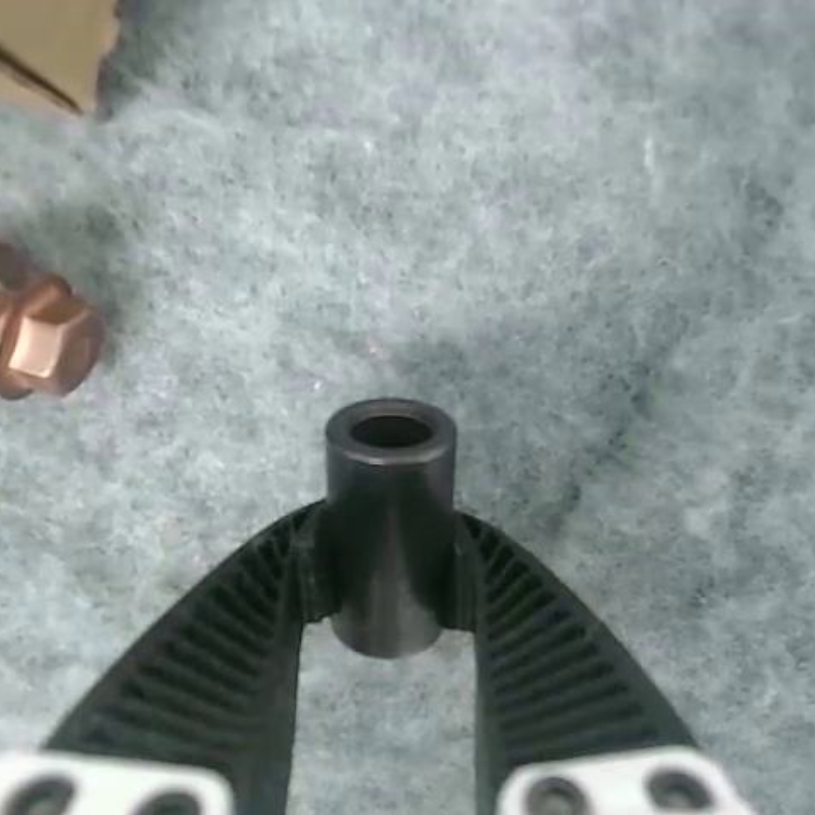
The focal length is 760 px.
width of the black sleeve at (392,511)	18 mm
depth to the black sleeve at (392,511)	107 mm
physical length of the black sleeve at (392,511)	40 mm
